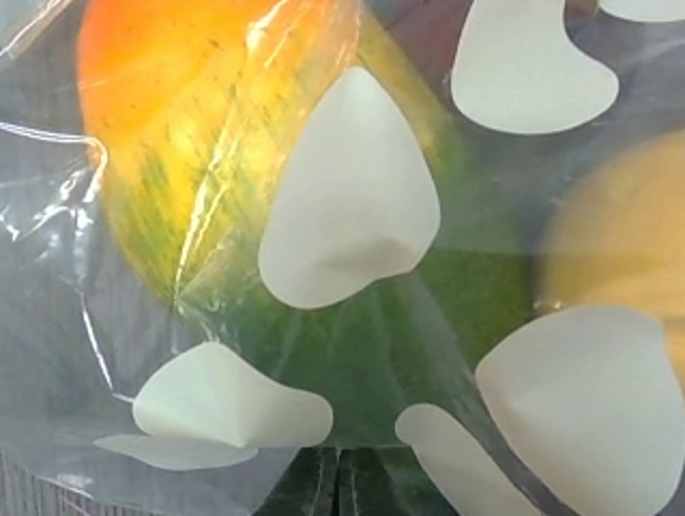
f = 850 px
camera range to point (187, 106) (inches):
5.9
camera proximity point (56, 54) vs point (151, 78):
point (151, 78)
sensor-to-point (1, 125) distance (inches):
7.3
camera-to-point (147, 37) distance (inches):
6.2
point (196, 110) camera depth (inches):
5.9
depth reading for point (351, 459) (inches):
5.2
point (56, 54) / point (1, 125) distance (inches):
0.8
point (187, 106) → point (147, 37) length (inches):
0.6
